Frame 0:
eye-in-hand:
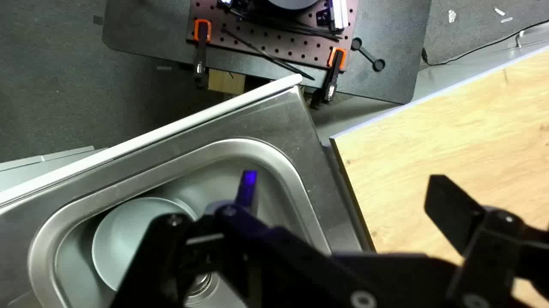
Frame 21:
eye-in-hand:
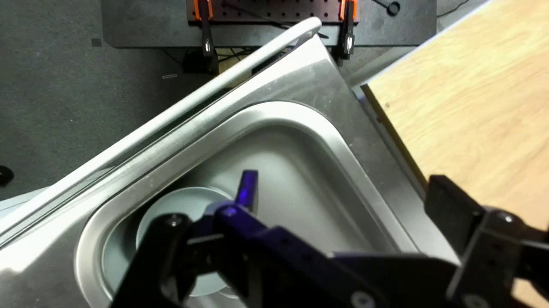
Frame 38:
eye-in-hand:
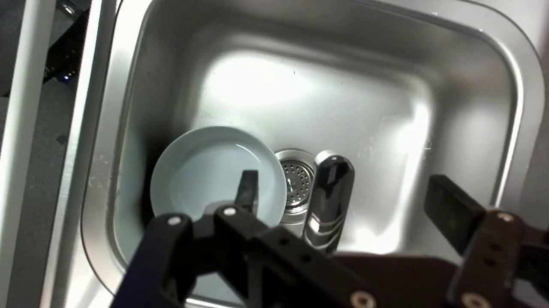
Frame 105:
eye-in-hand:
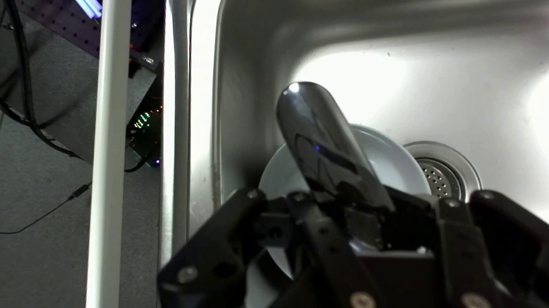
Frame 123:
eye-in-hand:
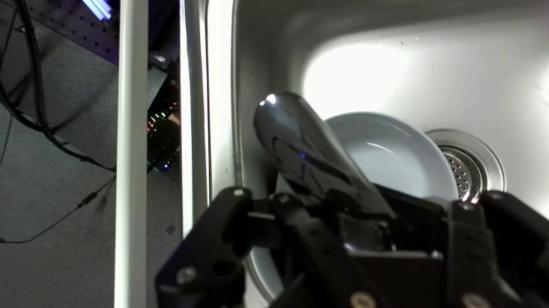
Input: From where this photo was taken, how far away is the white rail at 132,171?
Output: 222 millimeters
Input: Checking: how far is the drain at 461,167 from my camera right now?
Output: 381 millimeters
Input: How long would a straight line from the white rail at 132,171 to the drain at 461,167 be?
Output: 362 millimeters
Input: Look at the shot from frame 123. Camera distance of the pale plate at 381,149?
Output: 377 millimeters
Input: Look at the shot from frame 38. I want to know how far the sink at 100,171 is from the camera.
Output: 331 millimeters
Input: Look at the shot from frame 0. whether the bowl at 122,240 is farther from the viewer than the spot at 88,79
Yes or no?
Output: No
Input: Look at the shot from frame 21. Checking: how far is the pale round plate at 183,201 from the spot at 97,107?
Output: 1064 millimeters
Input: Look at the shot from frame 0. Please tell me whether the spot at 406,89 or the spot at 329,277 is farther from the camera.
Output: The spot at 406,89
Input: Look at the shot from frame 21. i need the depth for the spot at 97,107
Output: 1356 millimeters
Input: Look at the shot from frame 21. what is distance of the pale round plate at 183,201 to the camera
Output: 534 millimeters
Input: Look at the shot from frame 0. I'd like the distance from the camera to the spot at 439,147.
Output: 487 millimeters
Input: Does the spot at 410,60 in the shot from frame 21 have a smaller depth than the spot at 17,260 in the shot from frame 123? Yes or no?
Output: Yes
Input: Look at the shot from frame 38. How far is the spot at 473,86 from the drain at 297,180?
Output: 277 millimeters
